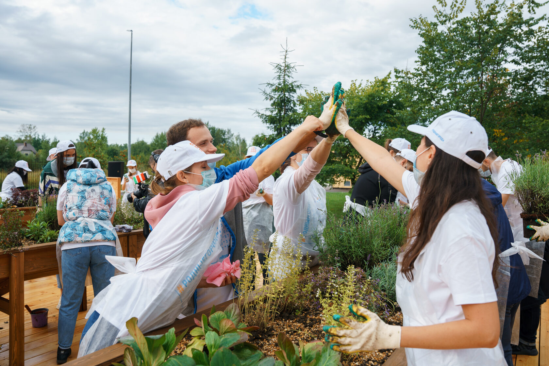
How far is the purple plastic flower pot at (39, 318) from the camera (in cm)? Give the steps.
Endpoints: (39, 308), (39, 327)
Physical size ≈ 22.4 cm
Size in the image = 327 − 308 = 19 px
Focal length ≈ 340 px
Distance from the camera = focal length × physical size ÷ size in the image = 340 × 22.4 ÷ 19 = 400.8 cm
